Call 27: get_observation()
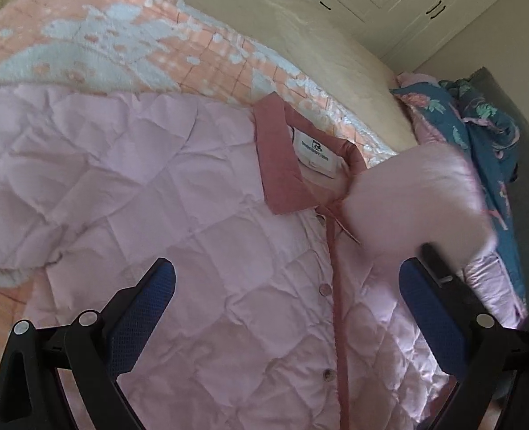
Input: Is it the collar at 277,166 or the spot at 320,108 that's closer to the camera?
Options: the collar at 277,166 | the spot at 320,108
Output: the collar at 277,166
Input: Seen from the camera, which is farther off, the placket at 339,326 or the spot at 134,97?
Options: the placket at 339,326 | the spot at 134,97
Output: the placket at 339,326
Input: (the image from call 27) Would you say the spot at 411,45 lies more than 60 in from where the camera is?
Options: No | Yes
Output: Yes
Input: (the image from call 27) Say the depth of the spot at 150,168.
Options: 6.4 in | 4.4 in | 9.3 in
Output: 9.3 in
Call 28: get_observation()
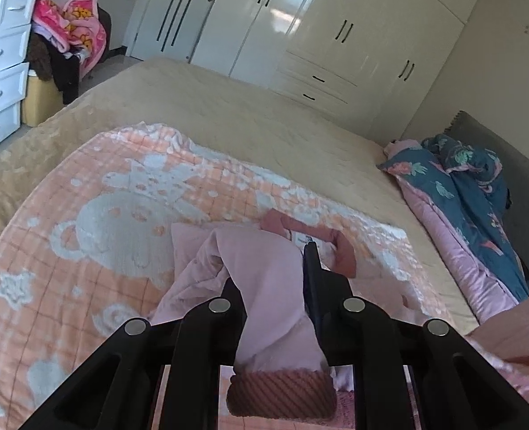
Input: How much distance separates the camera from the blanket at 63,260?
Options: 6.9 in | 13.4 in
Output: 13.4 in
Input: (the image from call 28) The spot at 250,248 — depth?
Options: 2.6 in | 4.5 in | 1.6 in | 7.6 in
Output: 4.5 in
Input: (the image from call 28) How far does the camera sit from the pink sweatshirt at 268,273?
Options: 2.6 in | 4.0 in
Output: 4.0 in
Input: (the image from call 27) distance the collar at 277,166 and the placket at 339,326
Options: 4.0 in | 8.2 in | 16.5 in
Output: 8.2 in
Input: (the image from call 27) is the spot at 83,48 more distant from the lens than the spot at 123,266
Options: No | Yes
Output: Yes
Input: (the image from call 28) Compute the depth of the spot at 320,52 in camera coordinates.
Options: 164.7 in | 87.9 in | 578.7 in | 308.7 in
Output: 87.9 in
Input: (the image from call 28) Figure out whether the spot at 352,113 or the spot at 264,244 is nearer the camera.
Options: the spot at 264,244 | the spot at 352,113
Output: the spot at 264,244
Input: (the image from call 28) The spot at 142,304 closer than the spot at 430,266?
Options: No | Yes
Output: Yes
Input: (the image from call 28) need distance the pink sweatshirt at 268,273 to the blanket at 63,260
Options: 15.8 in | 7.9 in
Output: 15.8 in
